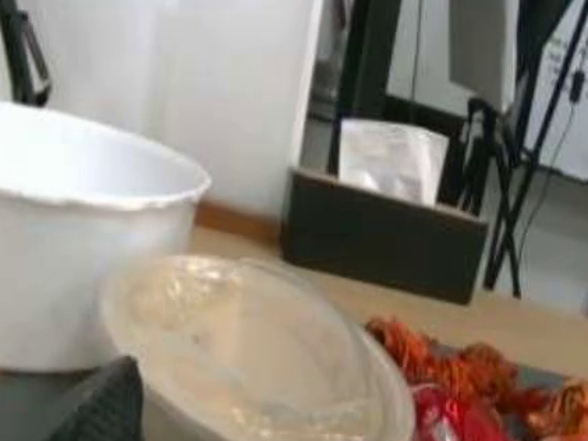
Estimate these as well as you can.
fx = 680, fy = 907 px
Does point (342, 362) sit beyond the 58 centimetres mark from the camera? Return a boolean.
False
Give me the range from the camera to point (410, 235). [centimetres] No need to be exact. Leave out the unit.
76
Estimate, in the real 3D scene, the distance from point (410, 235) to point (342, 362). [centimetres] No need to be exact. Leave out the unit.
42
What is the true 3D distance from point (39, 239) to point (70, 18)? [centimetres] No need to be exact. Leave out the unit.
50
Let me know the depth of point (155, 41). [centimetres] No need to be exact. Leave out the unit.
84
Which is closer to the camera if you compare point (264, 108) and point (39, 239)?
point (39, 239)
